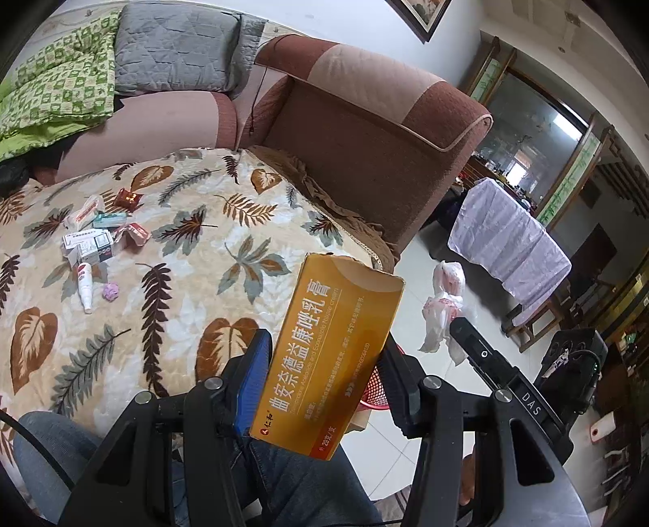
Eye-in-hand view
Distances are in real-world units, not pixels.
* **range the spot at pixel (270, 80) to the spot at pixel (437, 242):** 1874 millimetres
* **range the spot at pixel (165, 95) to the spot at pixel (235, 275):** 749 millimetres
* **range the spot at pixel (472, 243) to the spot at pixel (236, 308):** 1718 millimetres
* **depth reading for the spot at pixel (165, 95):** 580 millimetres
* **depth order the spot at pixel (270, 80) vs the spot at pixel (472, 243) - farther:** The spot at pixel (472, 243)
